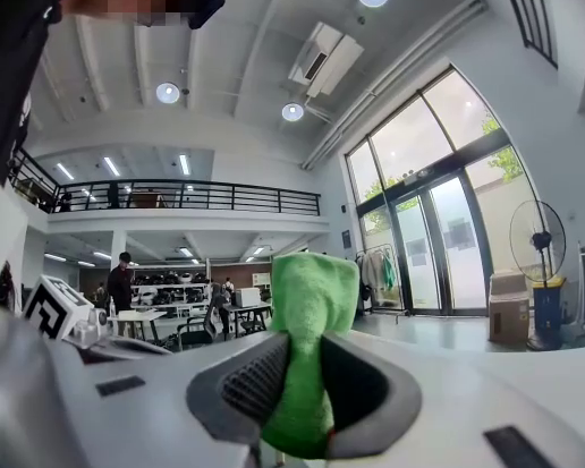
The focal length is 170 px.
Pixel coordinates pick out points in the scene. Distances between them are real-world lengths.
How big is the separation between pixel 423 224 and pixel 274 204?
3636 mm

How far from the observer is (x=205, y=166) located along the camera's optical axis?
16.878 ft

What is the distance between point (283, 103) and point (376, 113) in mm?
2499

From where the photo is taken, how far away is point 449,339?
4.644 ft

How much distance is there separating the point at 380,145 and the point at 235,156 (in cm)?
384.2

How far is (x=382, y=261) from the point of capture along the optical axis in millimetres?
3027

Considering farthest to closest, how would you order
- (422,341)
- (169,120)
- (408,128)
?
(169,120), (408,128), (422,341)

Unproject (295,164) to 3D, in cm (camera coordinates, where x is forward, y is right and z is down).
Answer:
(532.7, 7.3, -222.3)

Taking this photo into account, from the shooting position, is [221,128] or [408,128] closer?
[408,128]

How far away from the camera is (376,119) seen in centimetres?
343.0

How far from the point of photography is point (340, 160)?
14.734ft

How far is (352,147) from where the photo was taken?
4.376 metres

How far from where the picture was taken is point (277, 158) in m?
5.032

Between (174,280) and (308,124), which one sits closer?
(174,280)

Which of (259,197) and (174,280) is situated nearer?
(174,280)

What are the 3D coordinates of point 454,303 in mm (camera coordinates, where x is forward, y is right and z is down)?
(2031, 2712, 1130)

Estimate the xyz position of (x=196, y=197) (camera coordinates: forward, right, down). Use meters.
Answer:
(4.136, -2.473, -0.956)

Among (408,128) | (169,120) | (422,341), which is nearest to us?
(422,341)

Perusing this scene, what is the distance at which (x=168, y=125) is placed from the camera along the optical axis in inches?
155.75

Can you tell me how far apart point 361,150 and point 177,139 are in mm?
5038

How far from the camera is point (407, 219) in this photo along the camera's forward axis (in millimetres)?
2993

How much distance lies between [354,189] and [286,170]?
84.39 inches

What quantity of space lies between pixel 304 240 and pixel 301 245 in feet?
1.124
